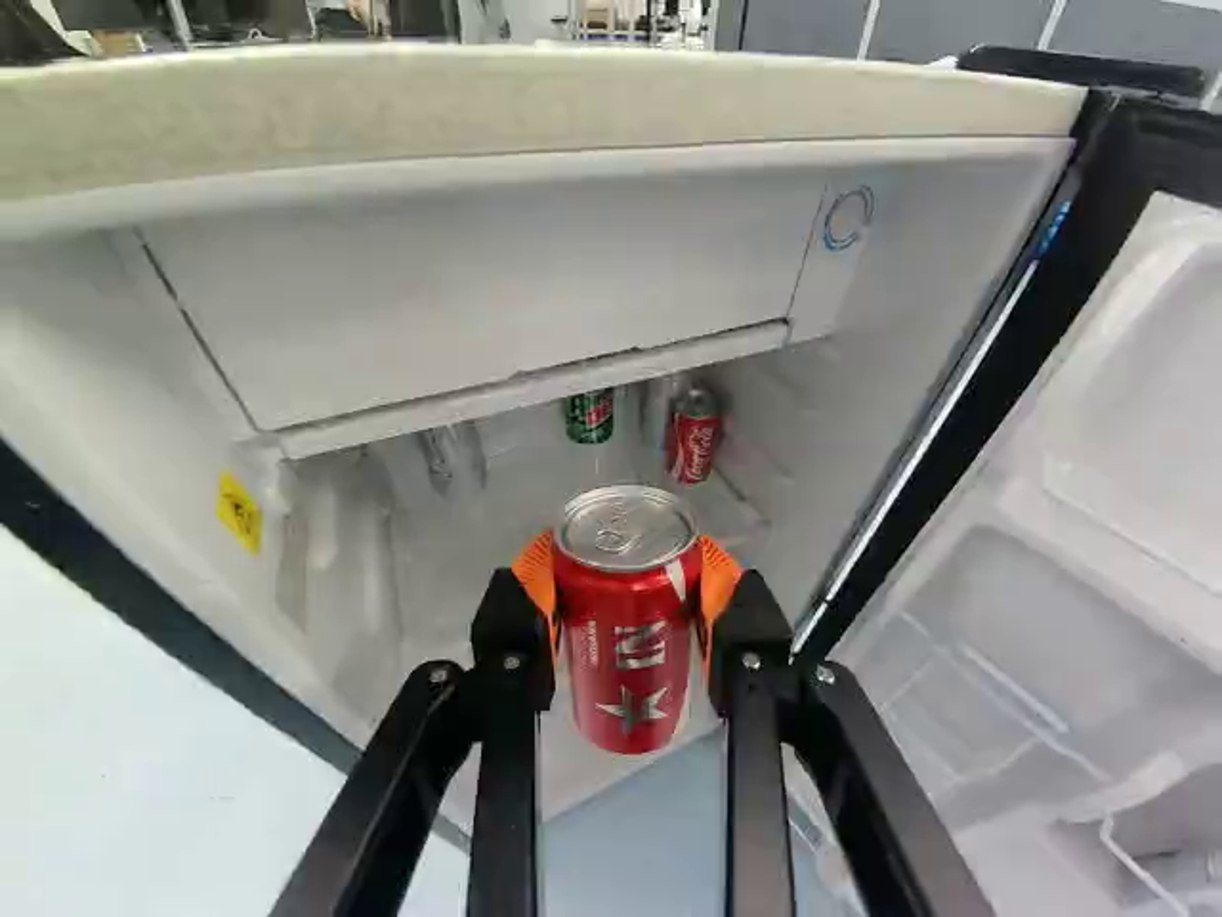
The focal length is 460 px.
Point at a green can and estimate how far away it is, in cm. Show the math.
Pixel: (587, 419)
Edges: (564, 416), (613, 416)
Apparent size = 613 - 564 = 49 px
True size ~ 6.4 cm
Distance = focal length * true size / apparent size = 460 * 6.4 / 49 = 60.1 cm
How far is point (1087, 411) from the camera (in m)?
0.22
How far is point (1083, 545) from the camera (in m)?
0.23
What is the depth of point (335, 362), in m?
0.21
